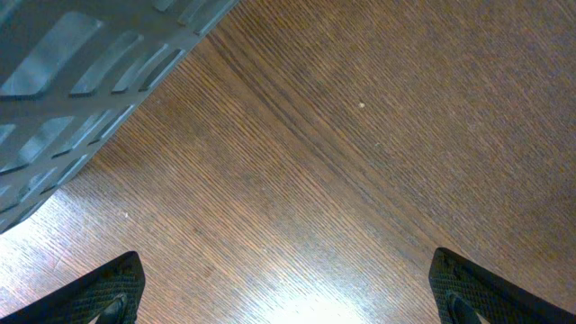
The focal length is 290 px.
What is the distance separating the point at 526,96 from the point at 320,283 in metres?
0.181

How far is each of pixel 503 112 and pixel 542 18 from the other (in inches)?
2.23

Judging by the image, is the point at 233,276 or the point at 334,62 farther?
the point at 233,276

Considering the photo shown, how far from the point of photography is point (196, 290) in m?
0.212

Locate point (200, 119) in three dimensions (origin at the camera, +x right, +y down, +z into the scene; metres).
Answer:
(-0.057, -0.028, 0.188)

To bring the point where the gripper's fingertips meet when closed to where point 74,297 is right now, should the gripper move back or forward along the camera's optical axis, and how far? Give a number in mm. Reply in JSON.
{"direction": "back", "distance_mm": 29}

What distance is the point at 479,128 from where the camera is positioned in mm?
185

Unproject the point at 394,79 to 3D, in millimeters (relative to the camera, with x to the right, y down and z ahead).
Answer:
(66, -51, 180)

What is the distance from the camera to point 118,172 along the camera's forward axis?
0.196m

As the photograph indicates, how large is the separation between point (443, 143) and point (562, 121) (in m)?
0.074

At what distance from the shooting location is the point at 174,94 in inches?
7.30

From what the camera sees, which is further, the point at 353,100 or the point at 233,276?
the point at 233,276

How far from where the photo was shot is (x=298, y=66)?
0.180m

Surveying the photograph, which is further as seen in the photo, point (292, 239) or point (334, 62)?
point (292, 239)

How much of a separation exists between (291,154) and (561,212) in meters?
0.185

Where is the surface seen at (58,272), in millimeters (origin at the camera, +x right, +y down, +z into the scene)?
(-169, 80, 212)

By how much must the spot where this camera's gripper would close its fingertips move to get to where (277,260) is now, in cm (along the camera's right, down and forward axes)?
(-0.7, 3.5, 11.0)

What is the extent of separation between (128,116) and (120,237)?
0.086 m

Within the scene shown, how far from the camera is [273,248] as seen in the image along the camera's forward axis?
0.669 feet

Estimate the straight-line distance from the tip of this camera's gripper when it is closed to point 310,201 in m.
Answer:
0.103

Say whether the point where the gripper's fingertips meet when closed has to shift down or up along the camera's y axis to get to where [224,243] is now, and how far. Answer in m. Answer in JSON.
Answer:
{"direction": "down", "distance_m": 0.023}

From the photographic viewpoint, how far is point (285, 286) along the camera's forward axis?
20.9 cm

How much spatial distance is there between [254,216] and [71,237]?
0.132 meters

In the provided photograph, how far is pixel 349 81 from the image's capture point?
0.181 metres

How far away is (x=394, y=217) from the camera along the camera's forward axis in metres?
0.197
